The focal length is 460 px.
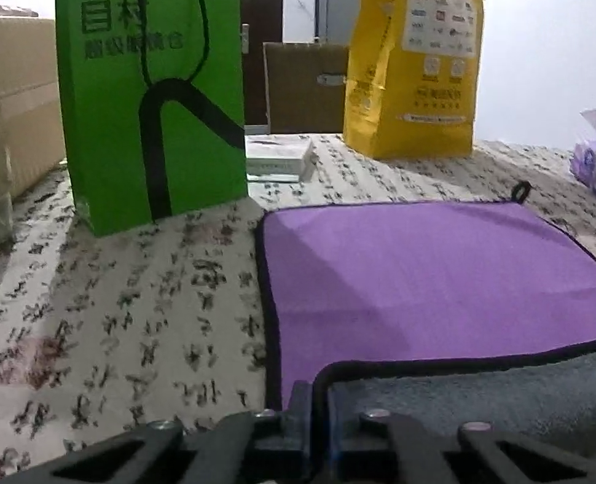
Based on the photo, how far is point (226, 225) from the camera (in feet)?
1.354

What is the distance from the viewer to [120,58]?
1.176 feet

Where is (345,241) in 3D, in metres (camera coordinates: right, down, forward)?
(0.038, -0.001, 0.372)

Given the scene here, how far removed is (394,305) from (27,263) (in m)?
0.302

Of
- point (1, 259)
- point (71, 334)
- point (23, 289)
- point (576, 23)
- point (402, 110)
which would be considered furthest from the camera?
point (576, 23)

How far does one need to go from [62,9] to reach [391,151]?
469mm

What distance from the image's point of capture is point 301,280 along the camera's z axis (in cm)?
31.4

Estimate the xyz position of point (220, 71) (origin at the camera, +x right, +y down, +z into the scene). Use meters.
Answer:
(-0.076, -0.166, 0.421)

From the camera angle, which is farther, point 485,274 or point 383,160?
point 383,160

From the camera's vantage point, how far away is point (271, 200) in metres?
0.474

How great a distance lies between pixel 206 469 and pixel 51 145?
637mm

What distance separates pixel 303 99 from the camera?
1318mm

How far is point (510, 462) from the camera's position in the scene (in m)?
0.070

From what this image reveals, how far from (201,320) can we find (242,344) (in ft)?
0.122

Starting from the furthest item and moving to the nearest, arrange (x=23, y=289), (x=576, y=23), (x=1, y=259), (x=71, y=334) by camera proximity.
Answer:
(x=576, y=23) → (x=1, y=259) → (x=23, y=289) → (x=71, y=334)

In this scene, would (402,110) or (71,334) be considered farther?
(402,110)

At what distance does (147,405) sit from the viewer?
208 mm

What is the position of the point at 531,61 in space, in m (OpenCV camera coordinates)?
(0.802, -0.649, 1.370)

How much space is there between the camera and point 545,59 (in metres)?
1.277

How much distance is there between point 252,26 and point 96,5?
435.4 centimetres

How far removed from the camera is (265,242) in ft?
1.206

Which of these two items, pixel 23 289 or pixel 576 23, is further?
pixel 576 23

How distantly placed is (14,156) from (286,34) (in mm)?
4126
